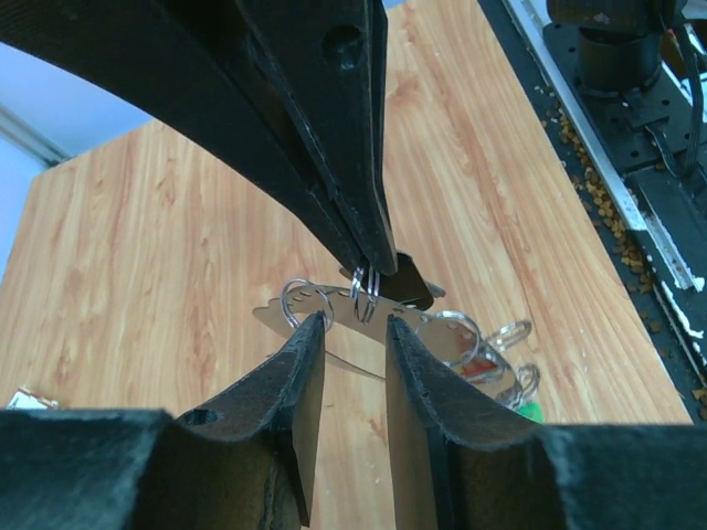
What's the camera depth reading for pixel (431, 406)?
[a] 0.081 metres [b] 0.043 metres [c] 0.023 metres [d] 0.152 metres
[a] 0.081 metres
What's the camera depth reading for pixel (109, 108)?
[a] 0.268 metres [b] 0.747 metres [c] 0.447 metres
[b] 0.747 metres
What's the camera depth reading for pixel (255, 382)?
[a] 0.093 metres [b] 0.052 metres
[a] 0.093 metres
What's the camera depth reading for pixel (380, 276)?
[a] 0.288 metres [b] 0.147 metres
[b] 0.147 metres
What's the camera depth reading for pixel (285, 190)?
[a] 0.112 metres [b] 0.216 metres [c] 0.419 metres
[a] 0.112 metres
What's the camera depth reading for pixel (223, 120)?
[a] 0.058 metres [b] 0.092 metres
[b] 0.092 metres
